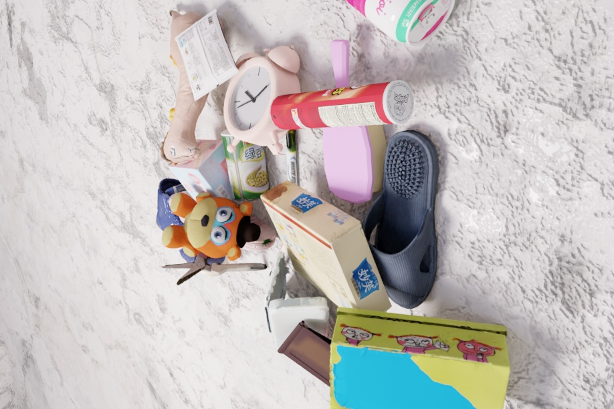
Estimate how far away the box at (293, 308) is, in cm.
100.2
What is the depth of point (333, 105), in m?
0.774
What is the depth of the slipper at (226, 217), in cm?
113.2
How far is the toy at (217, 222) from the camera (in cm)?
102.9
